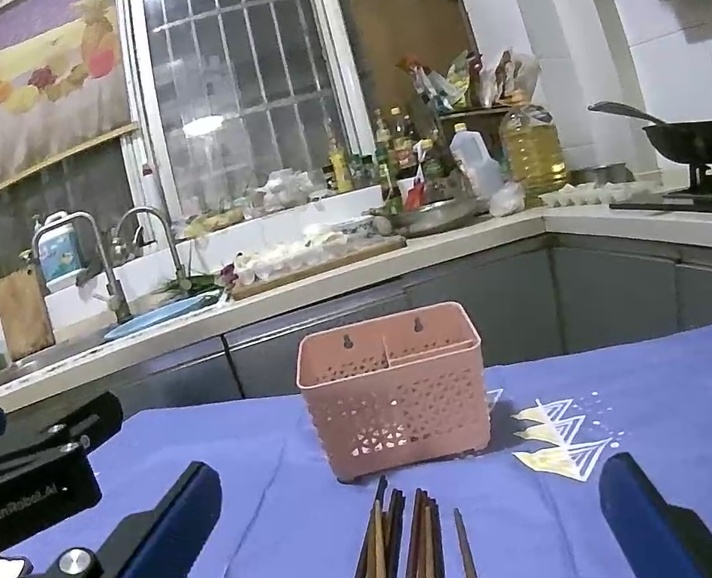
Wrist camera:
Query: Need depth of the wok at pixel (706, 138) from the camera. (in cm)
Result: 64.4 cm
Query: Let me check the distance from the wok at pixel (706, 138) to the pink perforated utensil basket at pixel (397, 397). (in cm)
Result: 76.3 cm
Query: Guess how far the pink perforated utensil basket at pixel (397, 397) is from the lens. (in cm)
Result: 38.7 cm
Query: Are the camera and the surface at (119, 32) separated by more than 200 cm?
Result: no
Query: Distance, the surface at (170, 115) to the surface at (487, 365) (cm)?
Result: 134.9 cm
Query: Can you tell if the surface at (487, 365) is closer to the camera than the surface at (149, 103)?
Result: yes
